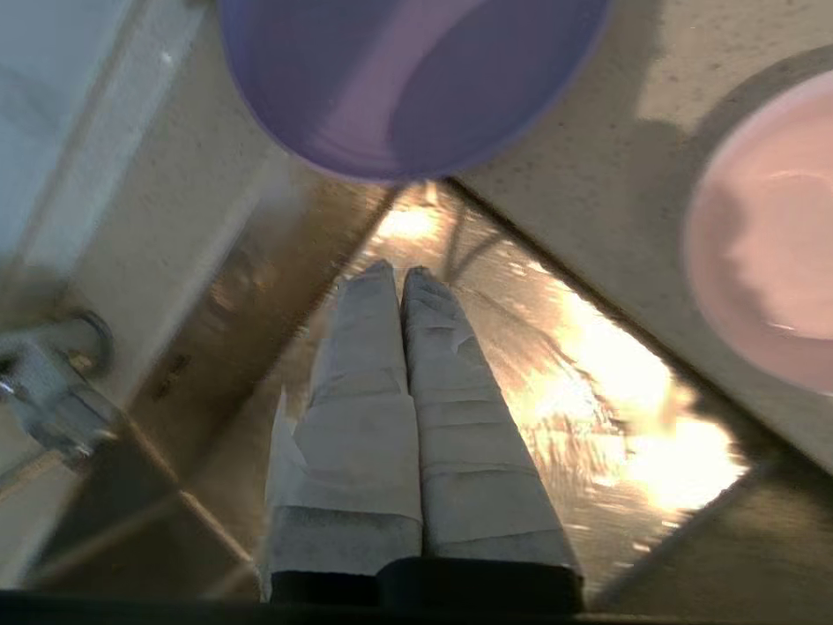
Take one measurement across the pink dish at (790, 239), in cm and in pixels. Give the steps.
Real span ≈ 13.0 cm
Edge pixels: (790, 88), (790, 383)
Span in the image = 383 - 88 = 295 px
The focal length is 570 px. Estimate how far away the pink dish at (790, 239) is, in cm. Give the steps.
Distance from the camera = focal length * real span / span in the image = 570 * 13.0 / 295 = 25.1 cm
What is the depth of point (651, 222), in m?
0.277
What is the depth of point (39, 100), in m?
0.319
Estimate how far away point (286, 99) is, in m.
0.316
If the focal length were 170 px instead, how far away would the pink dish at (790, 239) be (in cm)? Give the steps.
Distance from the camera = focal length * real span / span in the image = 170 * 13.0 / 295 = 7.5 cm
